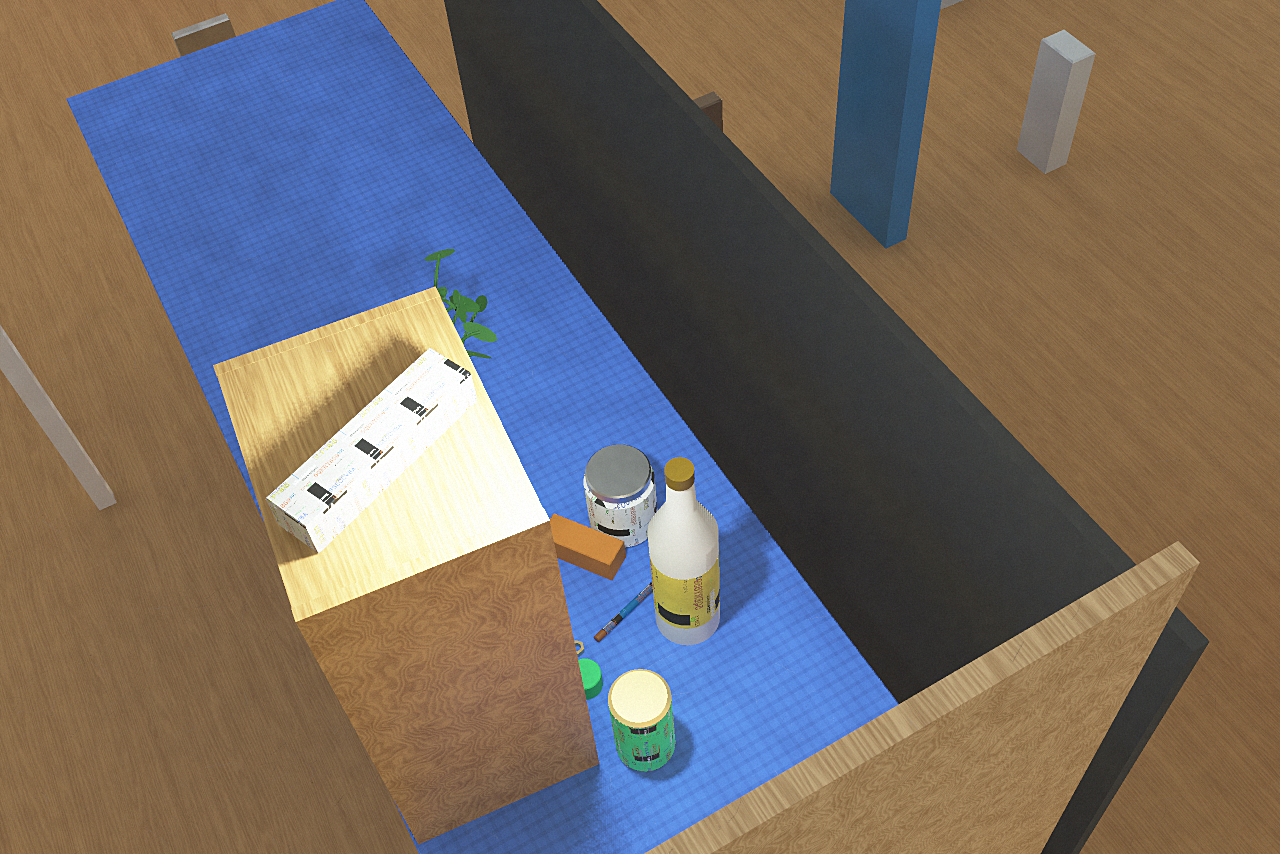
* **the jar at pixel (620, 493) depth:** 1.52 meters
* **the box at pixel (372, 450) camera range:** 1.05 meters
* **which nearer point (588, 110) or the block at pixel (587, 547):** the block at pixel (587, 547)
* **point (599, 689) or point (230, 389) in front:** point (230, 389)
